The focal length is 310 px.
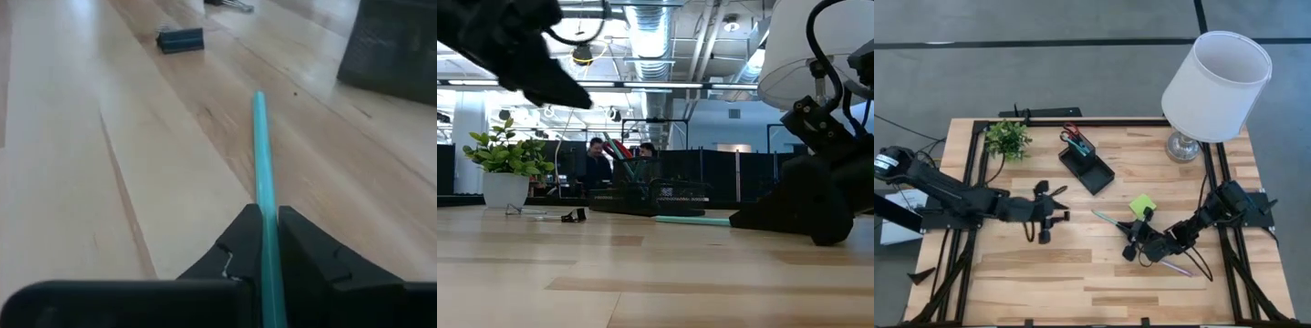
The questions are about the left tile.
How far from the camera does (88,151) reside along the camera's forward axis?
143 millimetres

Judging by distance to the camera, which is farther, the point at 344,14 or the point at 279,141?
the point at 344,14

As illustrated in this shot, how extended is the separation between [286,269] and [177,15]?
28.2 cm

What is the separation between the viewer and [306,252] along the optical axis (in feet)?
0.231

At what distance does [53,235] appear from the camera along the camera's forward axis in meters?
0.109

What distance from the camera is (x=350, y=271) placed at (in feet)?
0.198

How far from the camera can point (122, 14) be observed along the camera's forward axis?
0.293 m

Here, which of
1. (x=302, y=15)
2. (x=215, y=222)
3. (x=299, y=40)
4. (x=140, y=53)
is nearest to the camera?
(x=215, y=222)

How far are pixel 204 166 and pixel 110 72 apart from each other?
0.107 m

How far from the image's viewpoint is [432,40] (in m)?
0.175

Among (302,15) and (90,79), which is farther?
(302,15)

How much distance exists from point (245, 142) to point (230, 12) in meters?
0.220

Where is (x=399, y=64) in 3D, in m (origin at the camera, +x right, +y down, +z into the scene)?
(0.114, -0.062, 0.187)

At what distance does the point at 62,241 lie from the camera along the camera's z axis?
0.108 m

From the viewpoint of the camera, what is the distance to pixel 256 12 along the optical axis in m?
0.330

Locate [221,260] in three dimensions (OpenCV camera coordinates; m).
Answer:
(0.001, 0.021, 0.067)

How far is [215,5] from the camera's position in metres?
0.338

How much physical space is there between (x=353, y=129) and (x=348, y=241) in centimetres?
7.9

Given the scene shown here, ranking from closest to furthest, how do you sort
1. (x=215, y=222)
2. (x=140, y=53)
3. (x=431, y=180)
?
(x=215, y=222)
(x=431, y=180)
(x=140, y=53)

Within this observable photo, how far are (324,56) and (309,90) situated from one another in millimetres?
67

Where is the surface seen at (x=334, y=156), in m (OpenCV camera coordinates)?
(0.057, -0.004, 0.149)

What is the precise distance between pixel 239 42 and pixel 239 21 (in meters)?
0.056

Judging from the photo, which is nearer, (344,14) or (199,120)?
(199,120)
